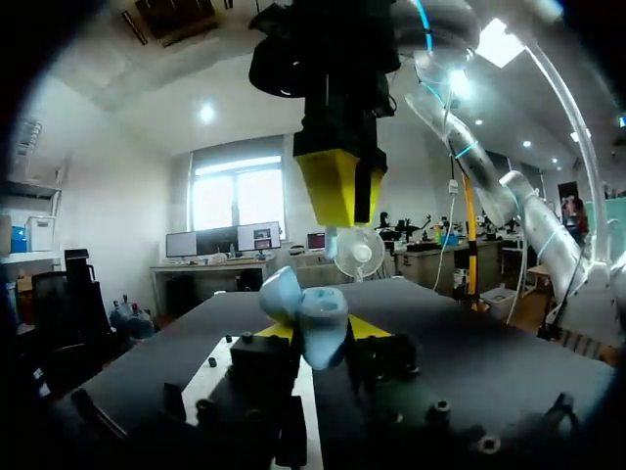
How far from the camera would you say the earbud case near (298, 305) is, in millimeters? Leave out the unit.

102

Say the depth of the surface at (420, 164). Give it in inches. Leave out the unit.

111.3

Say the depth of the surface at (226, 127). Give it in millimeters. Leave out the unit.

2294

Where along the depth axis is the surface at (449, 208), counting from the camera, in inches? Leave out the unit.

111.0

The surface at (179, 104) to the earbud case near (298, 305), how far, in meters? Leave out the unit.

2.665

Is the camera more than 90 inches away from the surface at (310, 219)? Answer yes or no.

Yes.

